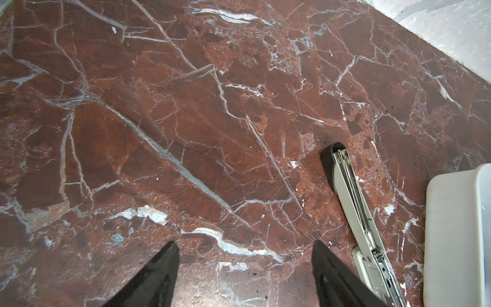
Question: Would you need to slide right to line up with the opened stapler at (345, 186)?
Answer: Yes.

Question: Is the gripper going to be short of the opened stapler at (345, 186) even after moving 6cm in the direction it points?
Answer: Yes.

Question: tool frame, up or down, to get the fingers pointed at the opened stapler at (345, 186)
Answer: Down.

